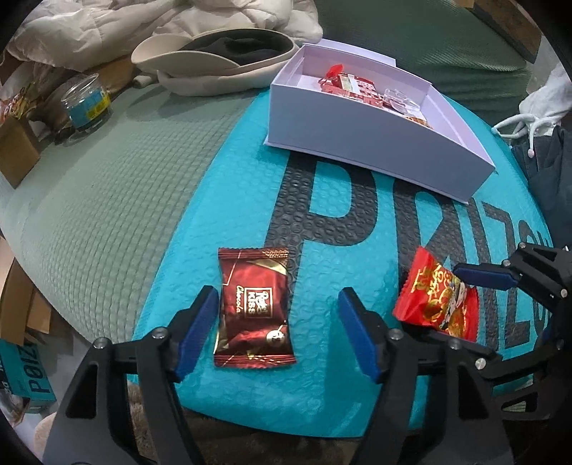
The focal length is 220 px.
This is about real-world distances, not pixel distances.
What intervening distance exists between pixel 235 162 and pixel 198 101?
0.147m

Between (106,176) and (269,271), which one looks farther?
(106,176)

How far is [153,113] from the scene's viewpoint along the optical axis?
0.231 metres

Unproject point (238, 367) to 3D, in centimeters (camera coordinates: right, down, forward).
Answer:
(-2.2, 7.4, 10.1)

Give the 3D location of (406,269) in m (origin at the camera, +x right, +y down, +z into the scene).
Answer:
(0.091, 0.027, 0.137)

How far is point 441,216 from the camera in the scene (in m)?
0.164

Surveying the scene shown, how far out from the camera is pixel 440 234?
0.154 meters

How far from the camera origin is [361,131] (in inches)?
6.04

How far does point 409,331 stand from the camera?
113 mm

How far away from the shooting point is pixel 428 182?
0.171 metres

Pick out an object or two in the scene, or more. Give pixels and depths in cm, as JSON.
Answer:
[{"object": "dark chocolate packet", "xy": [254, 308], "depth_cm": 11.7}, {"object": "teal mailer", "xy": [178, 285], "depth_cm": 12.5}, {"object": "white box", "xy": [375, 143], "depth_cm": 15.8}]

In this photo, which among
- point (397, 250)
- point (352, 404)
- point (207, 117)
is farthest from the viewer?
point (207, 117)

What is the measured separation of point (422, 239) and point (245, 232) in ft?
0.455

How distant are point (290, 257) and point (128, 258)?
11.7 cm

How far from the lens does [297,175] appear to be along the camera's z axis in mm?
175

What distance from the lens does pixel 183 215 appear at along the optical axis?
0.151 meters

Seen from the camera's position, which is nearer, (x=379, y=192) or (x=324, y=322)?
(x=324, y=322)

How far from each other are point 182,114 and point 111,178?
117 millimetres
